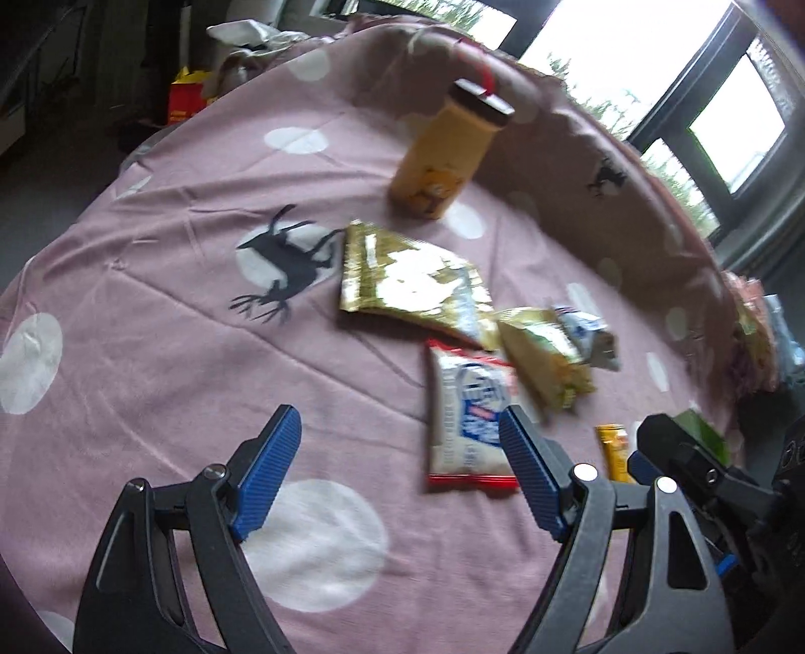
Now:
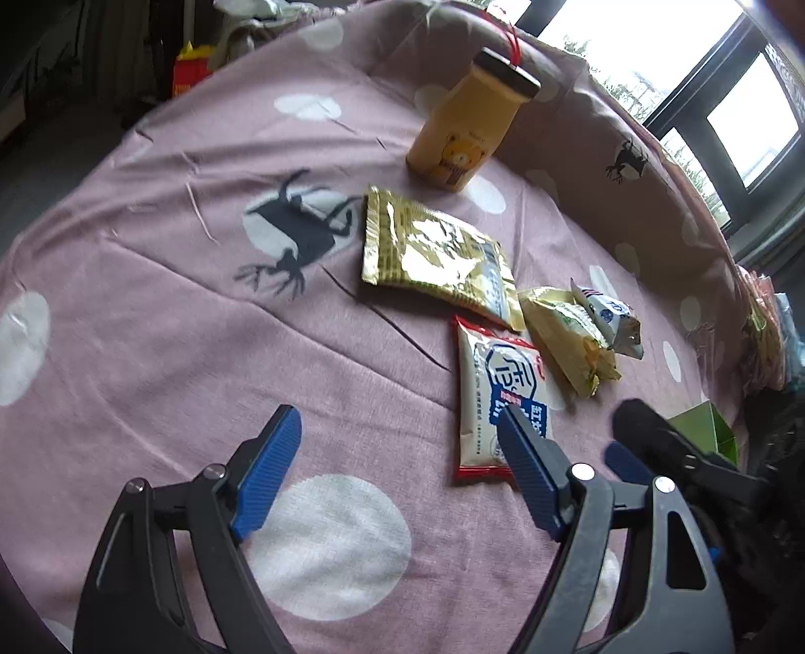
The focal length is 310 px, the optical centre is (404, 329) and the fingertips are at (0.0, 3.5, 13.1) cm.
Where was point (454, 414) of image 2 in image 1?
[427, 427]
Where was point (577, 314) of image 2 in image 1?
[551, 332]
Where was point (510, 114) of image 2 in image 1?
[484, 143]
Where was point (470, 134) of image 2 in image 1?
[446, 165]
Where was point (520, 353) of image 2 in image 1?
[493, 371]
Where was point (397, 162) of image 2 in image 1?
[377, 193]
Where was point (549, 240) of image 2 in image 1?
[526, 261]
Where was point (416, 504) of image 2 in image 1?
[392, 508]
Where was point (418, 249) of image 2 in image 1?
[395, 278]
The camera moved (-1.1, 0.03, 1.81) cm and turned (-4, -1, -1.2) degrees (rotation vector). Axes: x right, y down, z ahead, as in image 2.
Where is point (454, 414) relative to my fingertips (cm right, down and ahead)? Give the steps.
In image 1: (427, 427)
Lens distortion: small
With the camera's turn undone = (427, 427) rotated by (4, 1, 1.2) degrees = (430, 404)
Parallax in x = 430 - 454 = -24 px
Pixels from centre = 430 - 404 = 26 px
Depth = (focal length · move right - pixels from centre · move ahead) / parallax = (310 · (-1.1) - 26 · 1.81) / (-24) = (-341 - 47.06) / (-24) = -388.06 / (-24) = 16.2 cm
Right of the camera ≈ 2.7 cm
Down from the camera ≈ 4.6 cm
Offset = (right, down, depth) - fingertips = (2.7, 4.6, 16.2) - (0.0, 3.5, 13.1) = (2.7, 1.1, 3.1) cm
Between the fingers? no
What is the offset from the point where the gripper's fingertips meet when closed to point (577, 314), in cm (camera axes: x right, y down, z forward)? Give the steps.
In image 1: (551, 332)
Lens distortion: too large to triangulate
Depth ≈ 20.8 cm
Right of the camera ≈ 13.2 cm
Down from the camera ≈ -1.1 cm
Offset = (right, down, depth) - fingertips = (13.2, -1.1, 20.8) - (0.0, 3.5, 13.1) = (13.2, -4.6, 7.7) cm
Between the fingers? no
